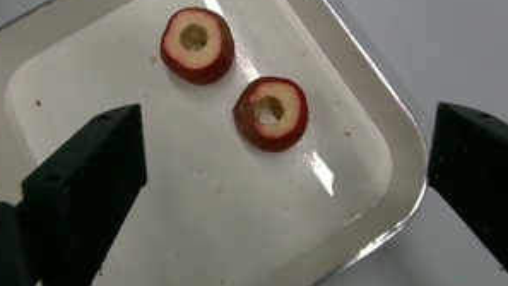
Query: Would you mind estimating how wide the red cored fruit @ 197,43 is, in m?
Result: 0.028 m
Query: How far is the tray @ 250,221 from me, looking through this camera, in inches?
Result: 5.8 in
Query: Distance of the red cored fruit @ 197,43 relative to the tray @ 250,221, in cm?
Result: 7.5 cm
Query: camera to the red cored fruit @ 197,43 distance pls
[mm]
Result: 153 mm
